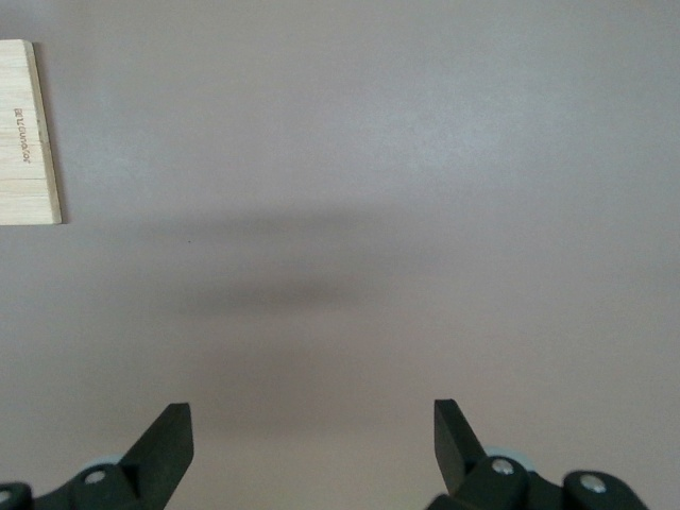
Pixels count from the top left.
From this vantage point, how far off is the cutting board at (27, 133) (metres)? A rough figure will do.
0.54
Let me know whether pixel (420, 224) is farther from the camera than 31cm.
yes
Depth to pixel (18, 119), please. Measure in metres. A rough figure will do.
0.54
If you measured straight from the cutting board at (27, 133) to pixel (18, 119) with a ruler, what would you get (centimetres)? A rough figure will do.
2
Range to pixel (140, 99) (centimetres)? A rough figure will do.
54
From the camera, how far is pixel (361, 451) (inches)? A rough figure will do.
25
